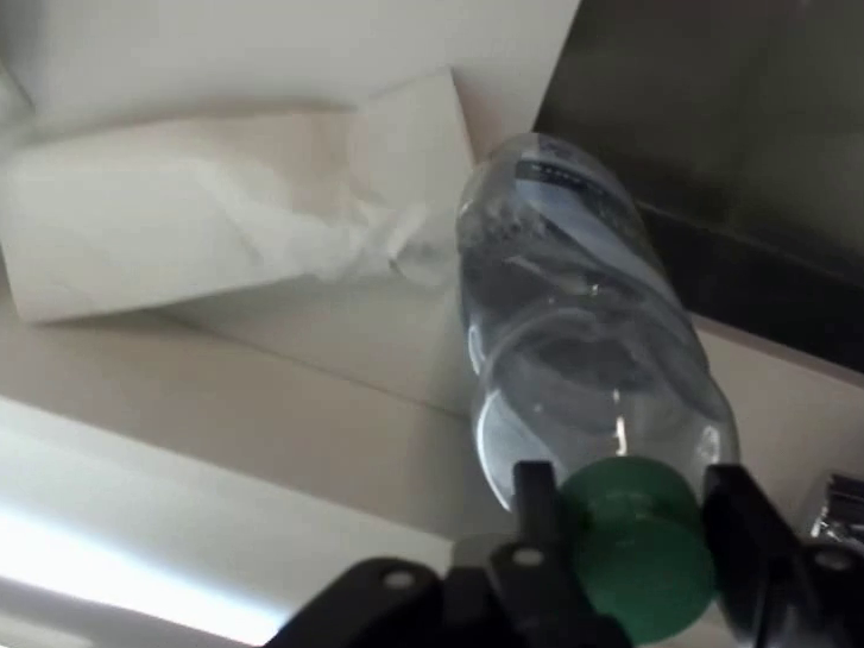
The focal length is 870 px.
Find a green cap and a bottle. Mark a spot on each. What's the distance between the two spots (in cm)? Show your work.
Green cap: pixel (645, 568), depth ~ 14.6 cm
Bottle: pixel (598, 400), depth ~ 18.1 cm
Difference in the image plane ~ 3.0 cm
Depth difference = 18.1 - 14.6 = 3.5 cm
Total distance = sqrt(difference in the image plane**2 + depth difference**2) = sqrt(3.0**2 + 3.5**2) = 4.6 cm
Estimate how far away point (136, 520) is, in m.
0.435
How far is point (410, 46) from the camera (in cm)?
37.8
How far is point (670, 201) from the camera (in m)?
0.580
